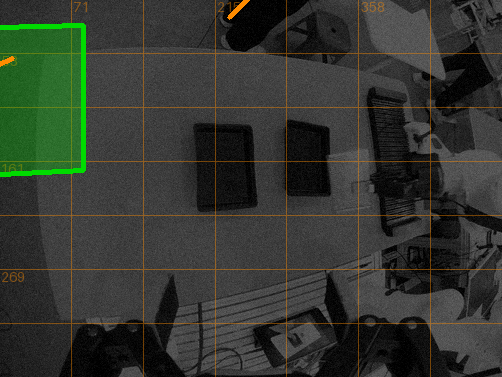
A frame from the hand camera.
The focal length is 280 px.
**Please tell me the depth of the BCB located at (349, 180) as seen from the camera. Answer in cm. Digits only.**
52.8

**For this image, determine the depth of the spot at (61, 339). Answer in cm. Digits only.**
113.5

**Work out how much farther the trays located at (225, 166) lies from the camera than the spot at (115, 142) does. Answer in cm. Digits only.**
9.8

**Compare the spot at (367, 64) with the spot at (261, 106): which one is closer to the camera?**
spot at (261, 106)

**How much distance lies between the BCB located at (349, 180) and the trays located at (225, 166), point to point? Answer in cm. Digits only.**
27.8

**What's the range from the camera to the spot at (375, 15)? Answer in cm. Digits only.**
92.4

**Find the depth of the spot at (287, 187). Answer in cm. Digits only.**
67.5

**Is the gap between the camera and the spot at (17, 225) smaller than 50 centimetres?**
no

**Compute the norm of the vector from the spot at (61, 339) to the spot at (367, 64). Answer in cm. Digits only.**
293.2

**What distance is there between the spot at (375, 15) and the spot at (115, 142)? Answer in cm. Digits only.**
108.4

